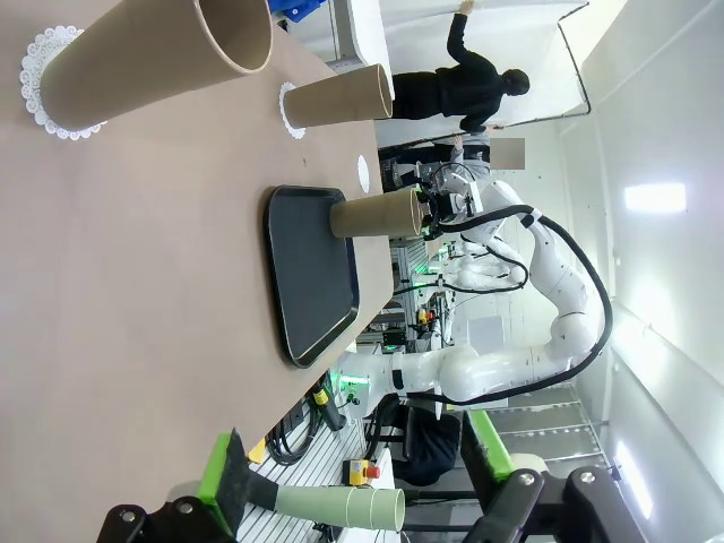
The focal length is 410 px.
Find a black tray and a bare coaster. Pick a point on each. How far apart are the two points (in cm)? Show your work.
Black tray: pixel (311, 283), depth ≈ 64.8 cm
Bare coaster: pixel (362, 172), depth ≈ 98.8 cm
Difference across the image ≈ 28.0 cm
Depth difference = 98.8 - 64.8 = 34.0 cm
Total distance = √(difference across the image² + depth difference²) = √(28.0² + 34.0²) = 44.0 cm
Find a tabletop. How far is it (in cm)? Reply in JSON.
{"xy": [136, 283], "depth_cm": 30.5}
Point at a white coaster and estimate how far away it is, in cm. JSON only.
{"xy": [40, 85], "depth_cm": 20.2}
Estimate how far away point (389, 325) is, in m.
2.750
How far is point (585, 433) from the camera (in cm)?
361.2
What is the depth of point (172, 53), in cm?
17.2
